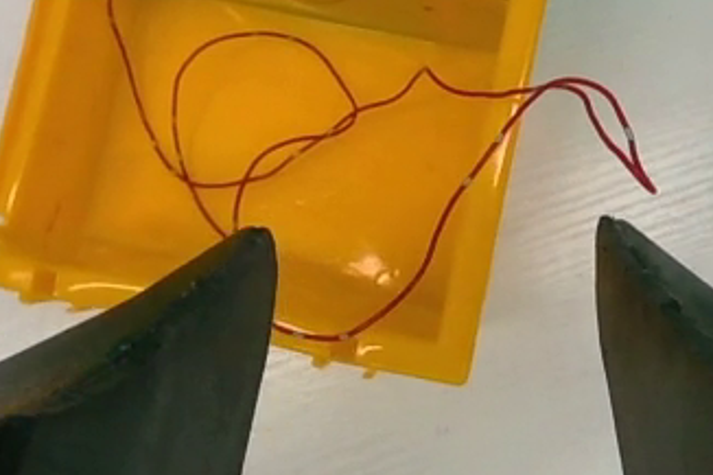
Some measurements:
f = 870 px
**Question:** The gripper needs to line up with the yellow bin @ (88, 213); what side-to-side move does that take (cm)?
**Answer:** Left: 13.2 cm.

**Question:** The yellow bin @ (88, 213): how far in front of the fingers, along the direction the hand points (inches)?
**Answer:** 3.9 in.

